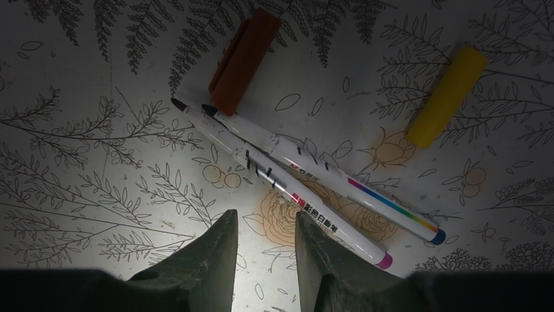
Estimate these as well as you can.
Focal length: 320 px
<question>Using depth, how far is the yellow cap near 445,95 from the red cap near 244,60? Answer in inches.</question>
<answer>Roughly 3.3 inches</answer>
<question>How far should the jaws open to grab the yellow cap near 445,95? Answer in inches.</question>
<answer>Roughly 0.5 inches</answer>
